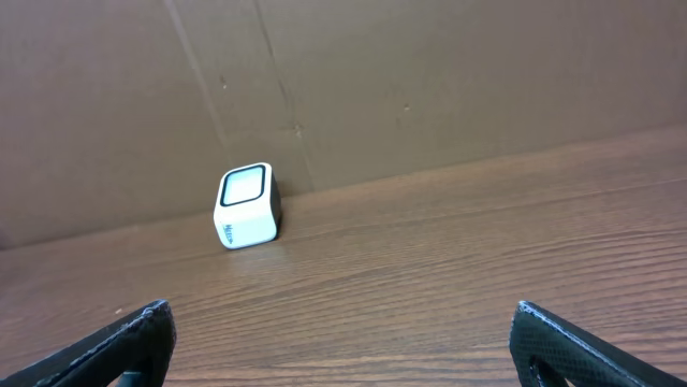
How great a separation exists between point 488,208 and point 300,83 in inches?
14.00

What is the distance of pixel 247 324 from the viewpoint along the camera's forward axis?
1.242 ft

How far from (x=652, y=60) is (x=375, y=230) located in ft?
1.59

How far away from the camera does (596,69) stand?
20.67 inches

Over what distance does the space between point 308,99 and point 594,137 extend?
1.567 feet

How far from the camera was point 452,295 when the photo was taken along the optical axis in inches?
13.47

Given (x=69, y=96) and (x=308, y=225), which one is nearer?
(x=308, y=225)

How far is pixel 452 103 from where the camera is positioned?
0.57 m

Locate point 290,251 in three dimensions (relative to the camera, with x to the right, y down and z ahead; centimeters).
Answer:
(-7.0, 8.3, 49.2)

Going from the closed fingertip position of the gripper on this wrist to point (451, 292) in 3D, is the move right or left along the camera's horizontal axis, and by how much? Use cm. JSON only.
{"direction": "right", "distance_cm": 11.1}

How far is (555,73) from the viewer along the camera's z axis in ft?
1.75

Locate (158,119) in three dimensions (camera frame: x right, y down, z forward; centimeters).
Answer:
(-33.7, -13.3, 64.0)

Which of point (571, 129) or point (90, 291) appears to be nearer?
point (90, 291)

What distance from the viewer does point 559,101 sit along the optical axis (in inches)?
21.66

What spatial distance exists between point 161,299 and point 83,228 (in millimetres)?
465

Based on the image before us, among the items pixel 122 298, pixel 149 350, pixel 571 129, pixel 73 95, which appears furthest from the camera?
pixel 73 95

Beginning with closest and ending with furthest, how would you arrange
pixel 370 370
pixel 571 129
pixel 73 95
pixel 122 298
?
pixel 370 370 → pixel 122 298 → pixel 571 129 → pixel 73 95

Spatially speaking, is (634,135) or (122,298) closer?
(122,298)

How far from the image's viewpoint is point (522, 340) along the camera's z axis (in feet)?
0.29

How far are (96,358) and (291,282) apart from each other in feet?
1.21

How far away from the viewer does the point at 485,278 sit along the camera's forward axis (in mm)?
351

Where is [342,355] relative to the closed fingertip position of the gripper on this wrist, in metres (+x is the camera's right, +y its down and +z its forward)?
(0.003, 0.112, 0.216)

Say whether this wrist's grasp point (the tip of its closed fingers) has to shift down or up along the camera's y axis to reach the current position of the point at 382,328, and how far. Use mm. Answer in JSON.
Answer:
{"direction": "down", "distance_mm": 94}

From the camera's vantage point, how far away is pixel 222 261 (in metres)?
0.51

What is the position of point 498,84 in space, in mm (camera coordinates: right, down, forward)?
(252, -170, 550)

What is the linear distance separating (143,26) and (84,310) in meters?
0.45

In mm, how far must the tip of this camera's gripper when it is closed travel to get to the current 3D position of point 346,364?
237
